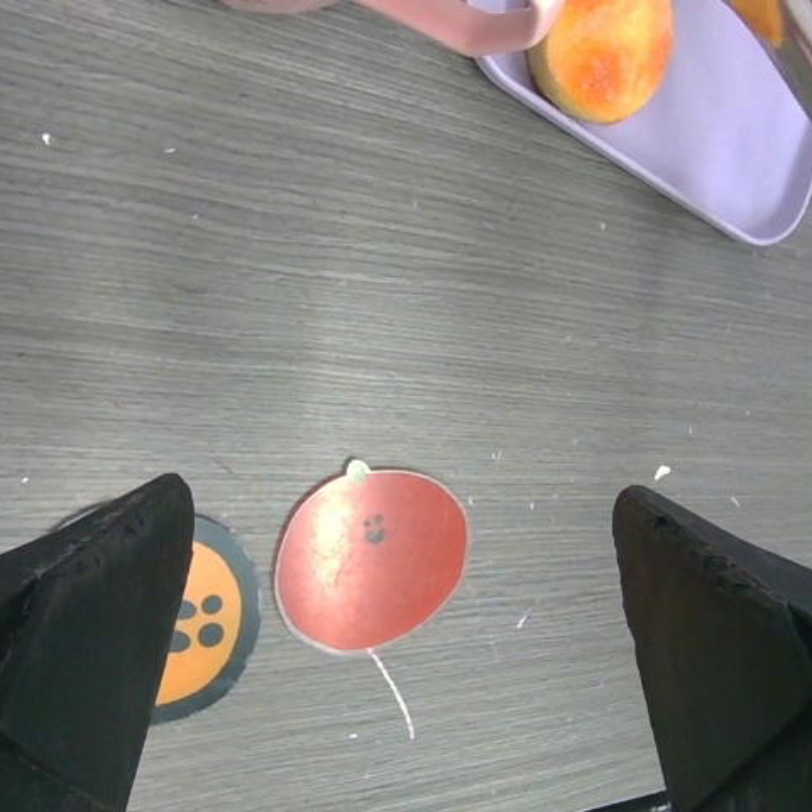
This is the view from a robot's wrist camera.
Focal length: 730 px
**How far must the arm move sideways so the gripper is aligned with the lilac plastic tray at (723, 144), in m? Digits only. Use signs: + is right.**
0.154

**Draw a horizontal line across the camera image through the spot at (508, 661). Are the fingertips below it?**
no

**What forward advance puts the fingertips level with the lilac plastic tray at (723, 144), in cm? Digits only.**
24.2

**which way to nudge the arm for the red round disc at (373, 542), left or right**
left

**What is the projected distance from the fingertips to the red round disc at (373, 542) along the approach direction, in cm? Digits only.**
7.0

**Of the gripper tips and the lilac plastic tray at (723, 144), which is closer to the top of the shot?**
the lilac plastic tray at (723, 144)

